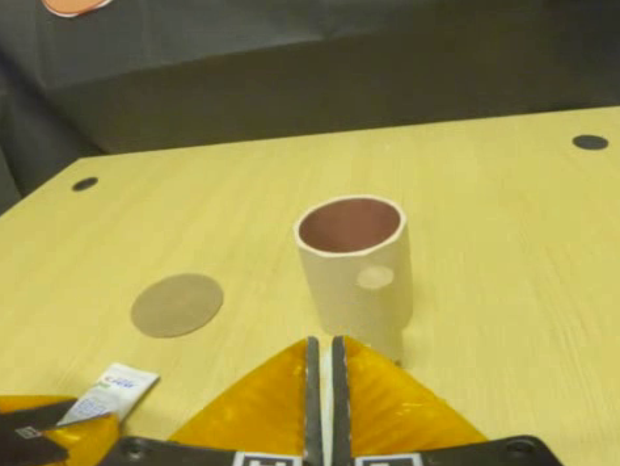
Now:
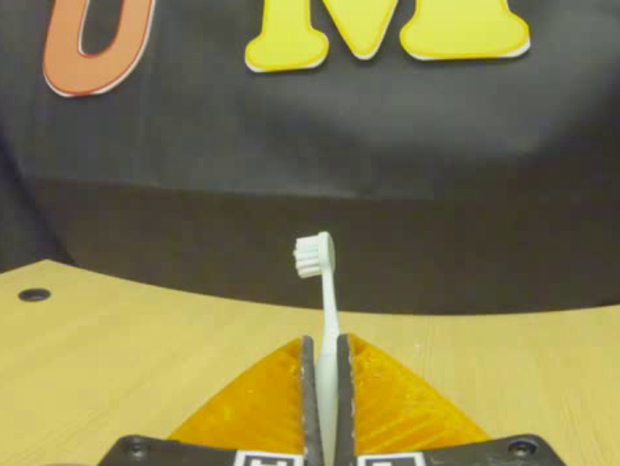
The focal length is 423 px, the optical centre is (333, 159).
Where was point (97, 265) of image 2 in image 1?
[125, 146]
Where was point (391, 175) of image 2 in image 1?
[346, 22]
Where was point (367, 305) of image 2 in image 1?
[346, 124]
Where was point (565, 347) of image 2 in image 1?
[498, 135]
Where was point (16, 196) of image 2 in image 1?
[40, 113]
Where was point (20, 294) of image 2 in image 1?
[73, 187]
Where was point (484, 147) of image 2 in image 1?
out of view
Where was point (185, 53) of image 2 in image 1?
out of view
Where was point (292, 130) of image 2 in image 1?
[268, 2]
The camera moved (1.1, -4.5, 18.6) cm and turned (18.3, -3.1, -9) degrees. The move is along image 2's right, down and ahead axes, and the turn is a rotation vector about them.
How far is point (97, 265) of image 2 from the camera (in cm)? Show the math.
In image 1: (125, 146)
Lens distortion: too large to triangulate
Estimated depth ≈ 61.8 cm
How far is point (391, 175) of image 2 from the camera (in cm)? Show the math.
In image 1: (346, 22)
Lens distortion: too large to triangulate
Estimated depth ≈ 47.8 cm
